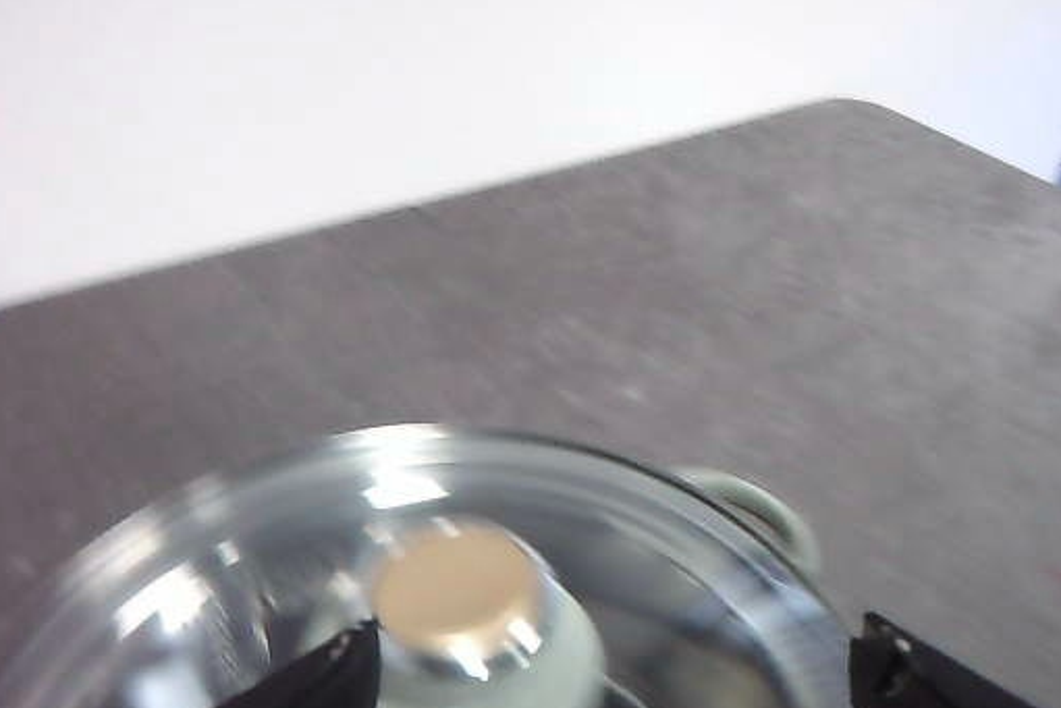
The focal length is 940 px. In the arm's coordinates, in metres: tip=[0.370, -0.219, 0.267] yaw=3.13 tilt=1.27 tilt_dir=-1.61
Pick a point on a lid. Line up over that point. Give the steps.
Lid: pixel (208, 584)
Spot straight below the gripper: below the picture
Error right in the picture ≈ -0.118 m
Error up in the picture ≈ 0.121 m
Picture right, in the arm's axes = (cos(yaw), sin(yaw)) = (cos(3.13), sin(3.13)) = (-1.000, 0.012)
Picture up, in the arm's axes = (-sin(yaw), cos(yaw)) = (-0.012, -1.000)
Move = error right * picture right + error up * picture up = -0.118 * (-1.000, 0.012) + 0.121 * (-0.012, -1.000) = (0.117, -0.122) m
Target = tip + move = (0.370, -0.219) + (0.117, -0.122) = (0.487, -0.341) m
Length of the move = sqrt(0.117^2 + (-0.122)^2) = 0.169 m
Lined up to begin with (within 0.02 m)? 0.169 >= 0.02, so no
